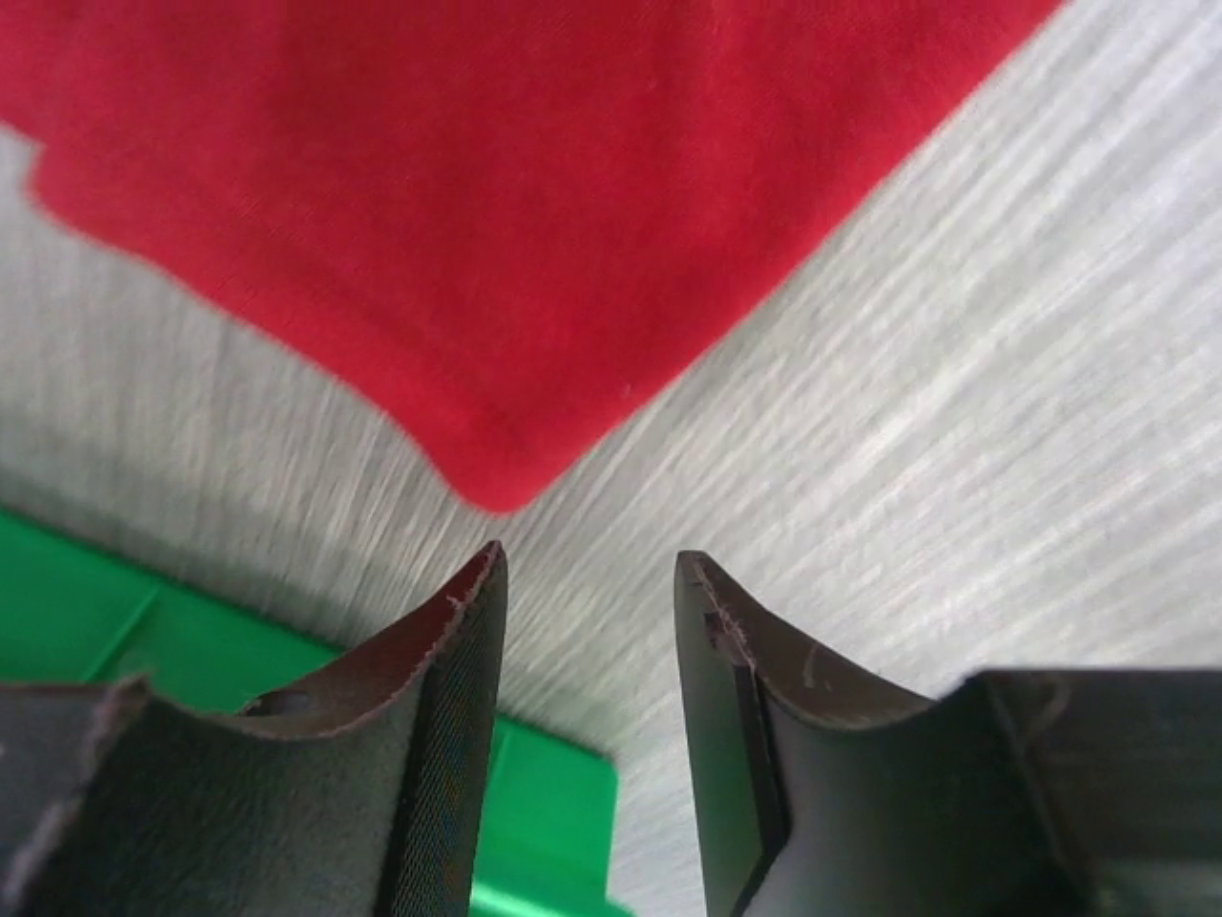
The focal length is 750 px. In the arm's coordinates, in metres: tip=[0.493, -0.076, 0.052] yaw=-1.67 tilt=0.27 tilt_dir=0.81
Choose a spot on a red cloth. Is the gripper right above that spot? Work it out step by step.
Red cloth: pixel (503, 211)
Where the gripper would land: (629, 446)
Offset right in the picture ~ -0.024 m
Offset up in the picture ~ 0.056 m
Picture right, in the arm's axes = (cos(yaw), sin(yaw)) = (cos(-1.67), sin(-1.67)) = (-0.099, -0.995)
Picture up, in the arm's axes = (-sin(yaw), cos(yaw)) = (0.995, -0.099)
Move = offset right * picture right + offset up * picture up = -0.024 * (-0.099, -0.995) + 0.056 * (0.995, -0.099) = (0.058, 0.018) m
Target = tip + move = (0.493, -0.076) + (0.058, 0.018) = (0.551, -0.058) m
Length of the move = sqrt(0.058**2 + 0.018**2) = 0.061 m
Lined up (within 0.02 m)? 0.061 >= 0.02, so no
